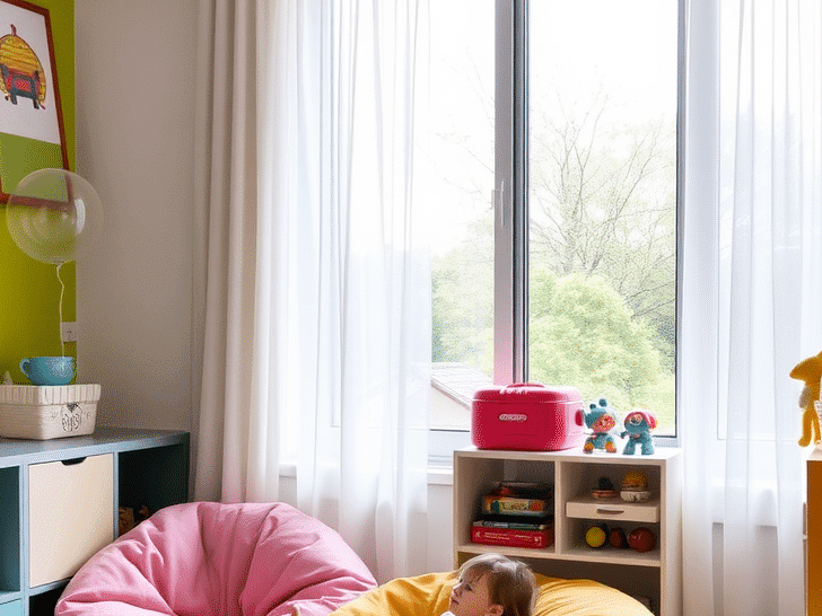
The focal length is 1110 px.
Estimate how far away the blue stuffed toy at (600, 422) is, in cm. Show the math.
Edge pixels: (601, 397), (601, 450)
Actual size ≈ 15.1 cm
Size in pixels = 450 - 397 = 53 px
Depth = focal length · actual size / size in pixels = 1110 · 15.1 / 53 = 316.2 cm
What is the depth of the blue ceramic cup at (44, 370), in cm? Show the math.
Edge pixels: (20, 369), (75, 367)
Actual size ≈ 17.5 cm
Size in pixels = √((75 - 20)² + (369 - 367)²) = 55 px
Depth = focal length · actual size / size in pixels = 1110 · 17.5 / 55 = 353.2 cm
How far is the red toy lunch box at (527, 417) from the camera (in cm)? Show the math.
Edge pixels: (470, 415), (583, 417)
Actual size ≈ 31.9 cm
Size in pixels = √((583 - 470)² + (417 - 415)²) = 113 px
Depth = focal length · actual size / size in pixels = 1110 · 31.9 / 113 = 313.4 cm
